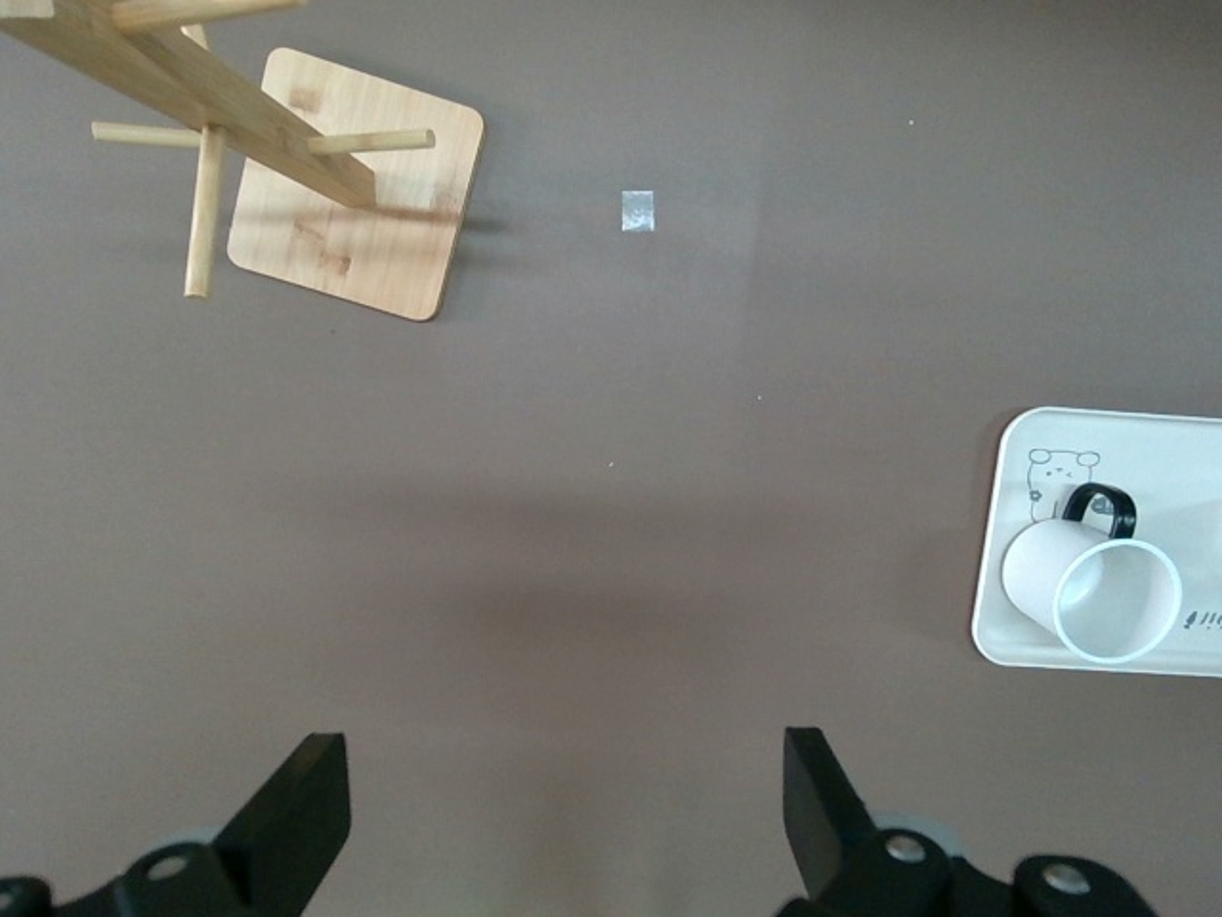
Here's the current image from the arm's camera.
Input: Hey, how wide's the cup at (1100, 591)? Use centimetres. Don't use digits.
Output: Nine centimetres
